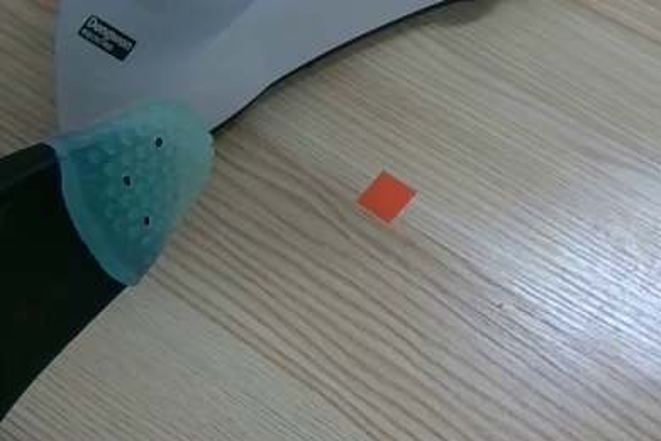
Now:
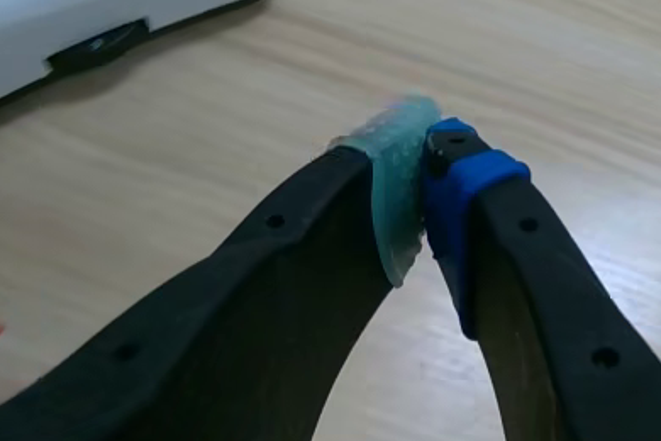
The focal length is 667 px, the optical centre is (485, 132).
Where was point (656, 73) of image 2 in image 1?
out of view
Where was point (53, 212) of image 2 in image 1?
[442, 111]
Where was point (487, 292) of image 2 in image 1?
on the gripper
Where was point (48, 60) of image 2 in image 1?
out of view
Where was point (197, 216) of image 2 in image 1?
[551, 135]
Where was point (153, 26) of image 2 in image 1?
out of view
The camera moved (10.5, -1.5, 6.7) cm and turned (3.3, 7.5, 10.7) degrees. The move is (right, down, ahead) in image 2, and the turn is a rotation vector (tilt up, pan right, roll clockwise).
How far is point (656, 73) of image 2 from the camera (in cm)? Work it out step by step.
Same point in image 1: out of view, so can't triangulate
Estimated depth: about 33.2 cm
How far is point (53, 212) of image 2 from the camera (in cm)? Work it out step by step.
Same point in image 1: (442, 111)
Lens distortion: too large to triangulate
Estimated depth: about 25.6 cm
